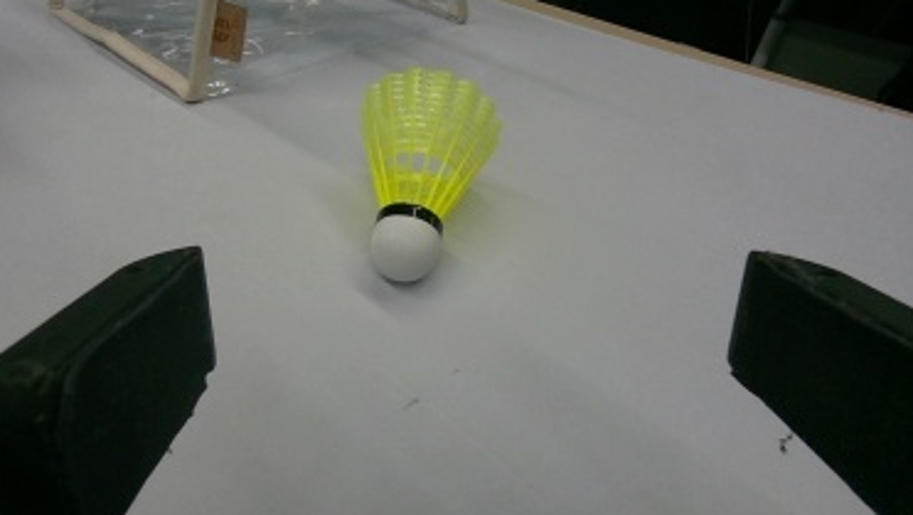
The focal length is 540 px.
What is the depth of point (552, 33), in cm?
44.4
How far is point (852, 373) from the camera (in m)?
0.069
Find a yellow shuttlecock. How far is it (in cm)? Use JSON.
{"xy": [431, 121], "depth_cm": 21.2}
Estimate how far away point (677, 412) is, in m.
0.171
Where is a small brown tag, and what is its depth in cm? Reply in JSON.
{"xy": [232, 16], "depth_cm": 30.1}
